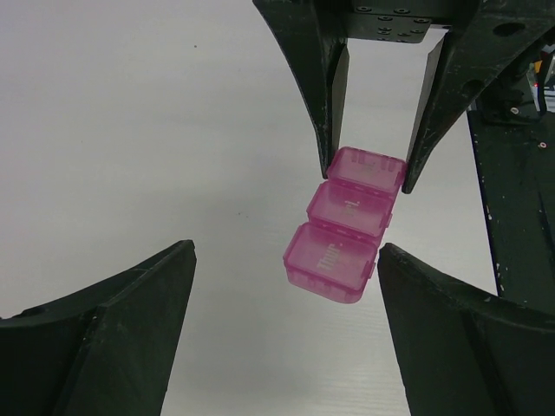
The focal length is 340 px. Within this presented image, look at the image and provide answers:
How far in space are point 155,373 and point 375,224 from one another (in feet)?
0.367

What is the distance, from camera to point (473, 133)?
0.419 metres

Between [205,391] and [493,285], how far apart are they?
0.976 feet

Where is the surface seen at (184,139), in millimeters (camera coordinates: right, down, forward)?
(-117, -83, 404)

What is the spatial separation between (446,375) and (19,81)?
557 millimetres

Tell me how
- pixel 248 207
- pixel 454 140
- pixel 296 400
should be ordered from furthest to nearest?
pixel 454 140 > pixel 248 207 > pixel 296 400

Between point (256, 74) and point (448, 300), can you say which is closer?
point (448, 300)

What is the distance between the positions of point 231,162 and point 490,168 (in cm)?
30.4

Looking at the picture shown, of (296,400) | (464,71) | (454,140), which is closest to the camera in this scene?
(464,71)

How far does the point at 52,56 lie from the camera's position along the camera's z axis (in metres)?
0.455

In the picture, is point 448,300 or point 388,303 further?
point 388,303

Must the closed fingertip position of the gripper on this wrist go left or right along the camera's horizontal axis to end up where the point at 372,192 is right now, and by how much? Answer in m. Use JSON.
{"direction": "right", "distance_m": 0.046}

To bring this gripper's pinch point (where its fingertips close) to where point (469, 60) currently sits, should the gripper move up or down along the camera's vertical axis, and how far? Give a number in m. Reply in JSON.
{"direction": "up", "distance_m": 0.071}

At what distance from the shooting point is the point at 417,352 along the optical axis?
10.3 centimetres

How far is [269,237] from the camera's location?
0.354 metres

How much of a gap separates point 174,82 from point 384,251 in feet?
1.298

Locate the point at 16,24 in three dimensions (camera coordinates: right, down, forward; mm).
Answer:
(-378, -262, 478)

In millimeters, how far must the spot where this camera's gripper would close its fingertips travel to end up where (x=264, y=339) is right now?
193

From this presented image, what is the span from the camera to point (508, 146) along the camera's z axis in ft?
1.342

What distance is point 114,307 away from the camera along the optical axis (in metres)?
0.083

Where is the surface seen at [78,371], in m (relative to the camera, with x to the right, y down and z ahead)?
(-0.042, 0.033, 0.069)

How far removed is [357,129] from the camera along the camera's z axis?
1.367ft

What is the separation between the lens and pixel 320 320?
321 mm

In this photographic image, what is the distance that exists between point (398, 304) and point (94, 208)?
344 millimetres

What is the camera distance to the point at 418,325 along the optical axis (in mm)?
102

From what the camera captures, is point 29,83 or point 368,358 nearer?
point 368,358

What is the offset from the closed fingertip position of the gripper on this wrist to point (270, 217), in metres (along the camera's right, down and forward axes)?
(-0.014, -0.009, 0.214)
